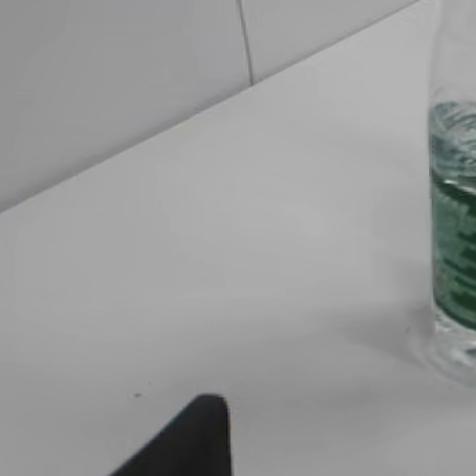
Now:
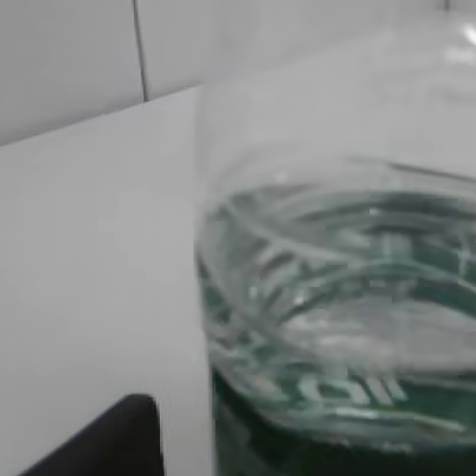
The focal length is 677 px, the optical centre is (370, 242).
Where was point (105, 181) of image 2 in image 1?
[255, 144]
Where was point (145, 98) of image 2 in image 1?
[252, 82]
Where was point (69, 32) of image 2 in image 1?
[201, 38]
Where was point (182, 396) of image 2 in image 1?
[365, 258]
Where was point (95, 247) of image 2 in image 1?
[271, 185]
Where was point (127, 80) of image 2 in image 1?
[235, 71]
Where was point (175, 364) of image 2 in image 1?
[353, 243]
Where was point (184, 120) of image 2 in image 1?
[289, 96]
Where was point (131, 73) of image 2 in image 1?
[242, 64]
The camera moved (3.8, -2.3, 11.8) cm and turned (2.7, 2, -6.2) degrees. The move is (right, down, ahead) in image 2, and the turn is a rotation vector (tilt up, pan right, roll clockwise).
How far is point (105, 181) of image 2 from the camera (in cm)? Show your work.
Same point in image 1: (255, 144)
Lens distortion: small
With the camera's turn undone = (255, 144) rotated by (-2.7, -2, 6.2) degrees = (241, 163)
Parallax in x = 241 - 105 = 136 px
Pixels from centre = 241 - 370 = -129 px
Depth = (focal length * move right - pixels from centre * move ahead) / parallax = (677 * 3.8 - (-129) * 11.8) / 136 = (2572.6 - (-1522.2)) / 136 = 4094.8 / 136 = 30.1 cm
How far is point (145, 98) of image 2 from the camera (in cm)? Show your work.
Same point in image 1: (252, 82)
Lens distortion: small
With the camera's turn undone = (252, 82) rotated by (-2.7, -2, 6.2) degrees = (245, 101)
Parallax in x = 245 - 145 = 100 px
Pixels from centre = 245 - 370 = -125 px
Depth = (focal length * move right - pixels from centre * move ahead) / parallax = (677 * 3.8 - (-125) * 11.8) / 100 = (2572.6 - (-1475)) / 100 = 4047.6 / 100 = 40.5 cm
